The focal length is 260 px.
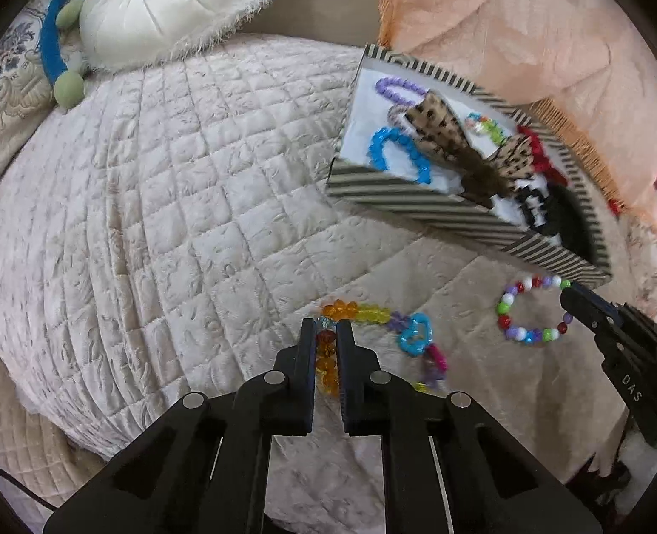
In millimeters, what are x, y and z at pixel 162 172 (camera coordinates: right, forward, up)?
(-125, 161, 72)

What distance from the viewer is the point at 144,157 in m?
0.16

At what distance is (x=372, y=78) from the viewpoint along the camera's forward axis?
0.793 feet

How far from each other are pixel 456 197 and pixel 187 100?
25.9 cm

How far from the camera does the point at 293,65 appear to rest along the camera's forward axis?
24.6 cm

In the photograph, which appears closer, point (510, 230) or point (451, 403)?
point (451, 403)

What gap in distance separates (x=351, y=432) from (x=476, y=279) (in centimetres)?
14.5

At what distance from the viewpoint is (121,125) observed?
17.4cm

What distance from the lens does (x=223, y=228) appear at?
0.15 m

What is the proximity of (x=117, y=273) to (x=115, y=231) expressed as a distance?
33 mm

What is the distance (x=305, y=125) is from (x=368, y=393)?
8.09 inches

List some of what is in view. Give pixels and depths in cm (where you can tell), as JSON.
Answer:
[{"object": "translucent rainbow bead bracelet", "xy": [372, 313]}, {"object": "cream quilt", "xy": [157, 200], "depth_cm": 15.1}]

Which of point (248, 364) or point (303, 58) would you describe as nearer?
point (248, 364)

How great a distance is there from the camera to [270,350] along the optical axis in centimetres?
12.5

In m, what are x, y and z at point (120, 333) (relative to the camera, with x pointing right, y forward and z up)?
(-0.120, 0.114, -0.039)

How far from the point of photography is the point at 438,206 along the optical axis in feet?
0.49

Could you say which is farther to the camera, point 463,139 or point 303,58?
point 303,58

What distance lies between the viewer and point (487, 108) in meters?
0.25
